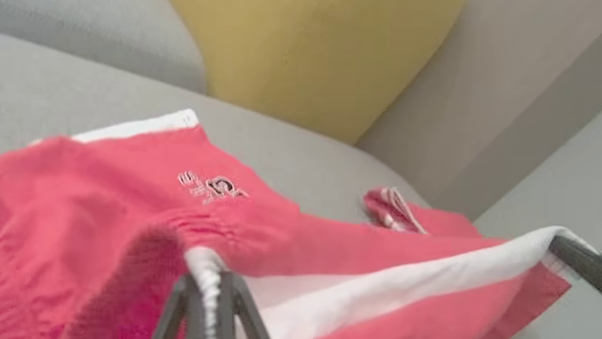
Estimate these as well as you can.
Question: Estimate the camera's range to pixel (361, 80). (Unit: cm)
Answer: about 81.4 cm

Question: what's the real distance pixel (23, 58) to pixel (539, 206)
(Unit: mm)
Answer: about 947 mm

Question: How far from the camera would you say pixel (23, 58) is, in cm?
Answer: about 36.5 cm

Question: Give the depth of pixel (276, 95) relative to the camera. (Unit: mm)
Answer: about 759 mm

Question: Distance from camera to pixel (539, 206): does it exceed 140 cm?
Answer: no

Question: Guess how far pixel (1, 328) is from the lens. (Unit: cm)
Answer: about 13.5 cm

